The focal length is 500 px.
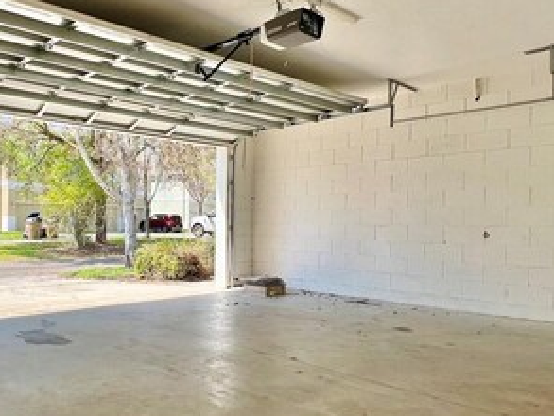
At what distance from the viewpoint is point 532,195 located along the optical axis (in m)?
6.58

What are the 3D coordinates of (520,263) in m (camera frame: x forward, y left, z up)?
(6.64, -2.77, -0.68)

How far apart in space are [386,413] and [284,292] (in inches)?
196

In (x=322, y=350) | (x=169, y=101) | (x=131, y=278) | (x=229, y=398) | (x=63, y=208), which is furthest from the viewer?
(x=63, y=208)

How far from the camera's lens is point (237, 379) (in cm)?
355

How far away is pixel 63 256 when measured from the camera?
528 inches

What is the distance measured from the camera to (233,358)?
410cm

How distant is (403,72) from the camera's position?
6.48m

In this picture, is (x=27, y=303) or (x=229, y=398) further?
(x=27, y=303)

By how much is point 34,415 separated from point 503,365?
11.7 feet

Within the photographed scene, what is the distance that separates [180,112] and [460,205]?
385 centimetres

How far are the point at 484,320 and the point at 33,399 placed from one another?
525 cm

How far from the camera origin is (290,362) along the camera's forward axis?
4083 mm

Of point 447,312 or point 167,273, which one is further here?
point 167,273

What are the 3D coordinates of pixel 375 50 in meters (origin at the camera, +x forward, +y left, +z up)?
(5.60, -0.94, 1.64)

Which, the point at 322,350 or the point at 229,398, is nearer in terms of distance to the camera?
the point at 229,398

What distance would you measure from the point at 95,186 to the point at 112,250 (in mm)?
2565

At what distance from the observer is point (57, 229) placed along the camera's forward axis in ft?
58.9

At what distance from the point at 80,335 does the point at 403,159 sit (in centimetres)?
500

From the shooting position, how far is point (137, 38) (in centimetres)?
419

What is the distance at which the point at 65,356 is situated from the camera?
3842mm

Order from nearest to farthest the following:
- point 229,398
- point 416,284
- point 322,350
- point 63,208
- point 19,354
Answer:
point 229,398 → point 19,354 → point 322,350 → point 416,284 → point 63,208

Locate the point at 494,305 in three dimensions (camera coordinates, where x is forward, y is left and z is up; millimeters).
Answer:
(6795, -2557, -1218)
